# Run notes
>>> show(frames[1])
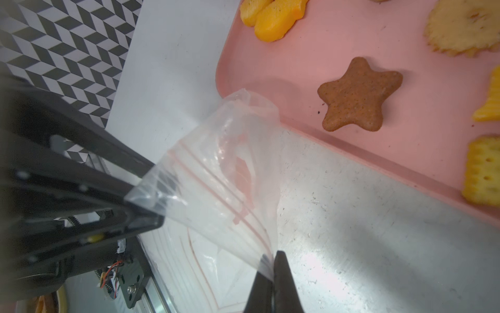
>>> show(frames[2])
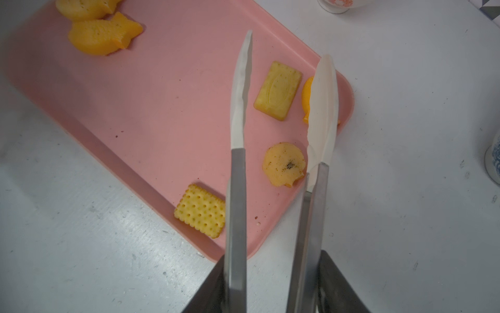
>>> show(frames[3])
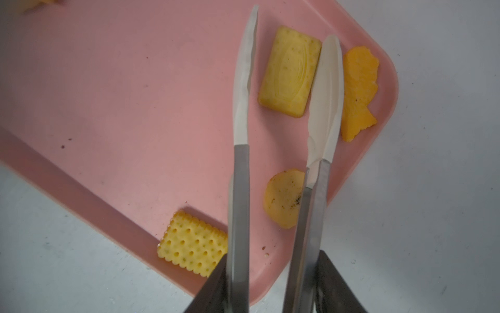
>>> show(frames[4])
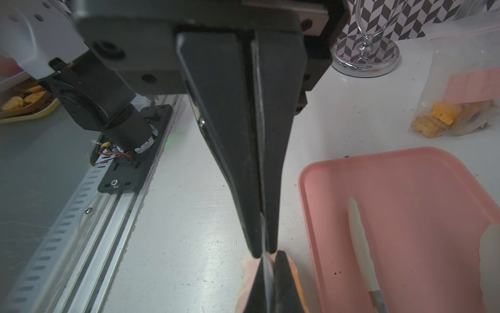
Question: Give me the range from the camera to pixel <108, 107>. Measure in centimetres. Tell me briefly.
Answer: Estimated at 24.6cm.

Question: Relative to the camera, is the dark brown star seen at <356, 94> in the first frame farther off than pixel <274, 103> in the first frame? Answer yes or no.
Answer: No.

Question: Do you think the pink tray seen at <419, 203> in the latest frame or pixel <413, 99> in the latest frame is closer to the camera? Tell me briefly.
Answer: The pink tray seen at <419, 203> in the latest frame is closer.

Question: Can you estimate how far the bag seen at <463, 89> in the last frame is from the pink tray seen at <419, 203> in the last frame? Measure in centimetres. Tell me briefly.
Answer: ~22.6cm

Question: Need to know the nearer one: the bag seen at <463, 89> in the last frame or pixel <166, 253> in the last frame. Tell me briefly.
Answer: It looks like pixel <166, 253> in the last frame is nearer.

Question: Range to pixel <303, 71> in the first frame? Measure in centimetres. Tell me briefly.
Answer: Estimated at 15.3cm.

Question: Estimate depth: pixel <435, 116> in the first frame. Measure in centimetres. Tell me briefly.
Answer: 10.5cm from the camera.

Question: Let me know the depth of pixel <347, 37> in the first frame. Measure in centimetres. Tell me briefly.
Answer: The depth is 13.7cm.

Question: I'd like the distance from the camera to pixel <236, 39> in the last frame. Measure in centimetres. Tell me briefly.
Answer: Looks like 6.0cm.

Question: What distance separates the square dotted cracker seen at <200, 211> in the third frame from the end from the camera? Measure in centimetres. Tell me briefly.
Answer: Its depth is about 16.4cm.

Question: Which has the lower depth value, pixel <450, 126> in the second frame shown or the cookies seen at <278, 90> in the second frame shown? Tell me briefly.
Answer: It's the cookies seen at <278, 90> in the second frame shown.

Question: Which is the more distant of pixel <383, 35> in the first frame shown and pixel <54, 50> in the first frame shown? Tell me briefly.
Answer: It's pixel <54, 50> in the first frame shown.

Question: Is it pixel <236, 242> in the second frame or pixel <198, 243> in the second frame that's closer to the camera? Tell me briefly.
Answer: Pixel <236, 242> in the second frame is nearer.

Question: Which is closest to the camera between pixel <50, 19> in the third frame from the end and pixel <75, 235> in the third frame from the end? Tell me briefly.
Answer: Going with pixel <75, 235> in the third frame from the end.

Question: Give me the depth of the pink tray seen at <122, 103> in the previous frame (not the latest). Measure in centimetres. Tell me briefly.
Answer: 12.8cm or so.

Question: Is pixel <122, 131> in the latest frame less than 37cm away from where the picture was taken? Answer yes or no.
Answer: Yes.

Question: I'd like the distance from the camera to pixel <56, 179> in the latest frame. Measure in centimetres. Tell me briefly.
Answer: Estimated at 33.7cm.

